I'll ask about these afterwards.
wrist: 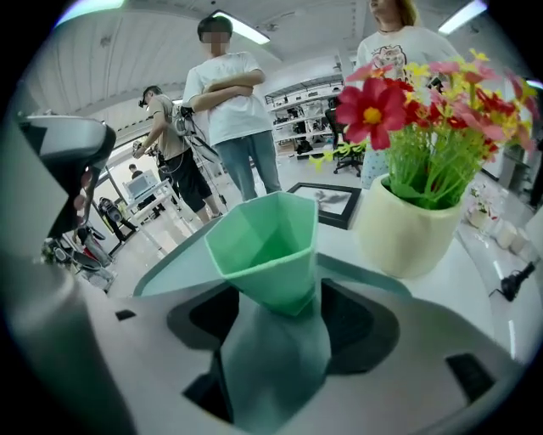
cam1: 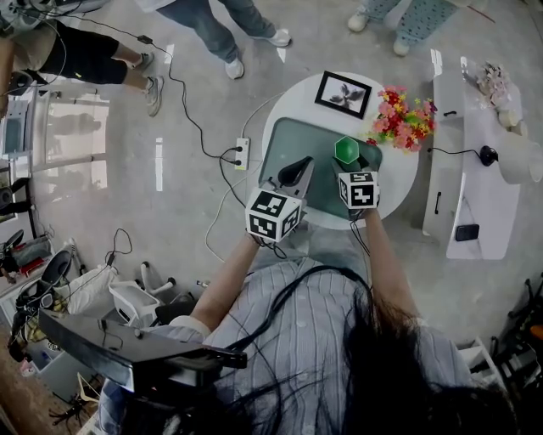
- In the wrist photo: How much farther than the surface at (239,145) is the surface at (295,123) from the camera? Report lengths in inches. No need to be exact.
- 79 inches
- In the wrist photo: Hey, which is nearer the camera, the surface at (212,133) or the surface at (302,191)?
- the surface at (302,191)
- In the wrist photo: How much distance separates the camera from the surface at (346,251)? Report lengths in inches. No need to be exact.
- 5 inches
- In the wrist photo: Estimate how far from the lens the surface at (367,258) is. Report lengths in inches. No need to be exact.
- 5 inches
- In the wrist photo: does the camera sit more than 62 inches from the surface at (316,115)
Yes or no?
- yes
